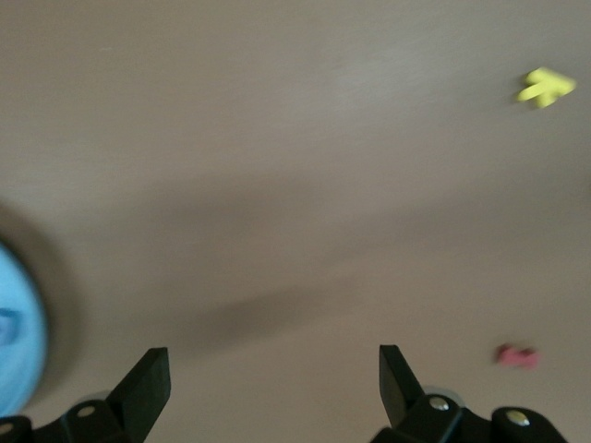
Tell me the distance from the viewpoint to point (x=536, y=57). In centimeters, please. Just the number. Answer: 26.2
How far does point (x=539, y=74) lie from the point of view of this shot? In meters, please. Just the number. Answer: 0.257
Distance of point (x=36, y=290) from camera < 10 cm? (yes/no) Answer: no
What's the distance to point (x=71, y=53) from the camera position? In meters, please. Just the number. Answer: 0.244
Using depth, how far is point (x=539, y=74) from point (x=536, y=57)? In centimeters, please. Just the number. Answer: 1.5
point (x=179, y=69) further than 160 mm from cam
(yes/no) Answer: yes
